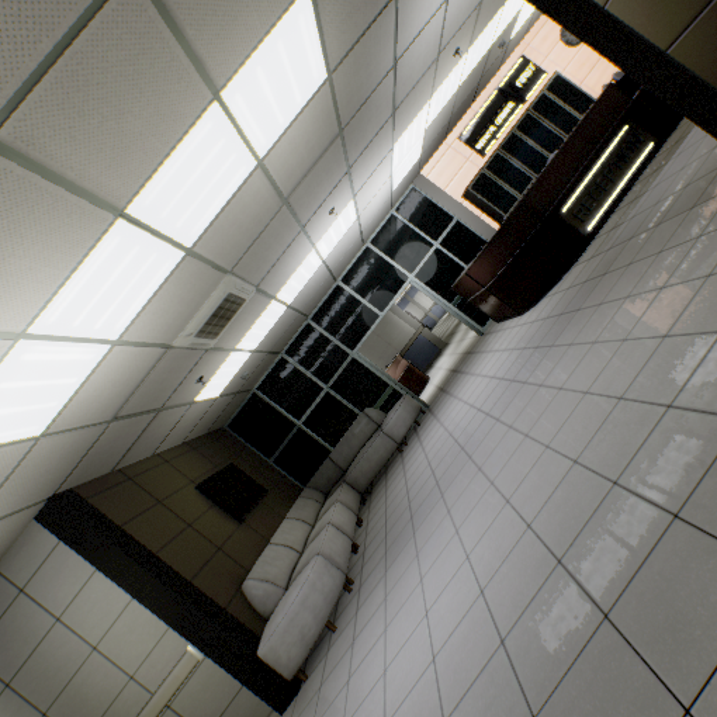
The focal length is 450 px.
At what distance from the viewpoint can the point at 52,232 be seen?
2657 mm

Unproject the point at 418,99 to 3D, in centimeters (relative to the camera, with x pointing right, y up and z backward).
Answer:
(90, 382, -634)

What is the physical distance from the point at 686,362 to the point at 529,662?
1.75 meters

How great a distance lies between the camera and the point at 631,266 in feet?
13.5

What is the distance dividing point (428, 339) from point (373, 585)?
450 inches

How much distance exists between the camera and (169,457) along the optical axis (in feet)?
24.4

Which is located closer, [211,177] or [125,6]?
[125,6]

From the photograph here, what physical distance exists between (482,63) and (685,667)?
31.1ft

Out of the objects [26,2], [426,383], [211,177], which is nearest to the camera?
[26,2]

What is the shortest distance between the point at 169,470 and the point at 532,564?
5969 millimetres

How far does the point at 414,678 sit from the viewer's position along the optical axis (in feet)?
9.63

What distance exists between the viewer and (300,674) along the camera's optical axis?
4.96 metres

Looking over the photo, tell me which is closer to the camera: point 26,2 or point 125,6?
point 26,2

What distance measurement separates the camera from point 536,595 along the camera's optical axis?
7.64 ft

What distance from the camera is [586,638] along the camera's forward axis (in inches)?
72.8

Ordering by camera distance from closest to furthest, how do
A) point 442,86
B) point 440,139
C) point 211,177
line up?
1. point 211,177
2. point 442,86
3. point 440,139

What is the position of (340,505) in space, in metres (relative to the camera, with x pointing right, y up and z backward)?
(-0.25, -2.43, -7.72)

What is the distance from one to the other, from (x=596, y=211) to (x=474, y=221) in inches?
147

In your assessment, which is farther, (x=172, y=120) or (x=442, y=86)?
(x=442, y=86)

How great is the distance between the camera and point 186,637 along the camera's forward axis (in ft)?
16.4

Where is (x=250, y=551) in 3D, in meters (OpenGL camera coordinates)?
(-1.47, -2.69, -6.62)

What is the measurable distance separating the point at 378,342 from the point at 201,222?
12.2 m

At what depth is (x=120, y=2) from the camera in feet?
6.70
